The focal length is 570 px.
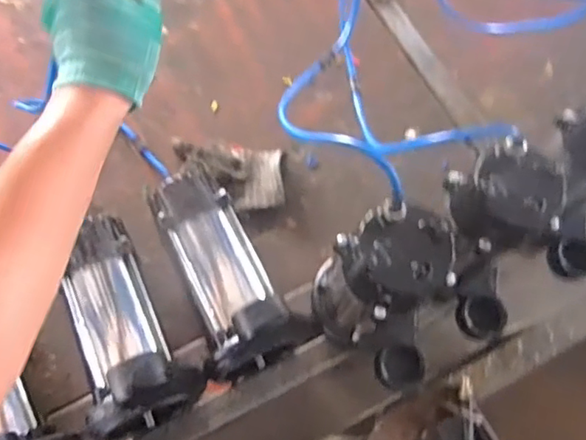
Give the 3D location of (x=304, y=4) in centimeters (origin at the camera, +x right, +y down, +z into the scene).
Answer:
(1.7, -32.6, 86.3)

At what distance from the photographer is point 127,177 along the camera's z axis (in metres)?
0.763

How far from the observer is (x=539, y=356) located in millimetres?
686

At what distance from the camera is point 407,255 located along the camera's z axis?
1.597 ft

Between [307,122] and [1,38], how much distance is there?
1.477 ft

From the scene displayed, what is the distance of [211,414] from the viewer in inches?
25.29

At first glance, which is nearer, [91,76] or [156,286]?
[91,76]

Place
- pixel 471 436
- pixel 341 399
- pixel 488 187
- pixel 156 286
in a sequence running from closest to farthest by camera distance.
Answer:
pixel 488 187, pixel 471 436, pixel 156 286, pixel 341 399

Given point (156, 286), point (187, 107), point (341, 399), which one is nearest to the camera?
point (156, 286)

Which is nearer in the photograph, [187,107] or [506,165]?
[506,165]

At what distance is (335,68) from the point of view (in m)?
0.789

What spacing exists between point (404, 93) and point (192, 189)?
0.352 m

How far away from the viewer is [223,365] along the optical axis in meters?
0.587

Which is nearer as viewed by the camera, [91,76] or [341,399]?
[91,76]

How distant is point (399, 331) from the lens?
2.209 feet

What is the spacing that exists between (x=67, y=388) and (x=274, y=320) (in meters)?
0.292

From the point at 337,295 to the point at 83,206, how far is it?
0.335 metres

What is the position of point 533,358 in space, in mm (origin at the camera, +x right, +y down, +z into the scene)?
(289, 166, 685)

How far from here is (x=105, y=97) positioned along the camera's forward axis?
40.0 centimetres

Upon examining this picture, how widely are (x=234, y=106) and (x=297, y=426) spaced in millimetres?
828

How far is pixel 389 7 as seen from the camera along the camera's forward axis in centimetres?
88.2

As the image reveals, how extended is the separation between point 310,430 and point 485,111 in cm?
85.6

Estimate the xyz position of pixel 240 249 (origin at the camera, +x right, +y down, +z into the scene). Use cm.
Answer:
(-6.1, 3.4, 65.5)
